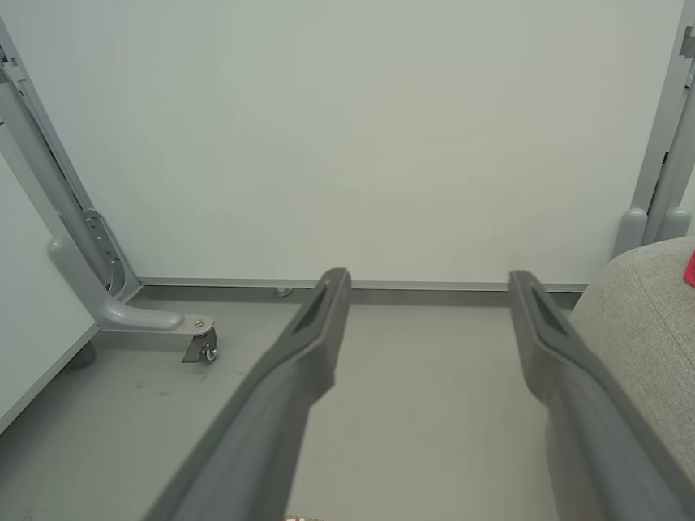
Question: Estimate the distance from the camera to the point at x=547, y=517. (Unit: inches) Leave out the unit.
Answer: 18.0

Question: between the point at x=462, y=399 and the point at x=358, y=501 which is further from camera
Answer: point at x=462, y=399

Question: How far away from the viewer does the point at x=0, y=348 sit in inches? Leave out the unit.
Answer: 24.7

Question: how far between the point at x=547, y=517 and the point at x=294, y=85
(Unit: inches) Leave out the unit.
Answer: 26.4

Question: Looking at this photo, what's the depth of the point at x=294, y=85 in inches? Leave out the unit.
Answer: 23.2

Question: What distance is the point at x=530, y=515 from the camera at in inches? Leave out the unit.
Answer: 18.3

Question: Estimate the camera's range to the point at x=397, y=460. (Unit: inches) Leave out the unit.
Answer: 22.1

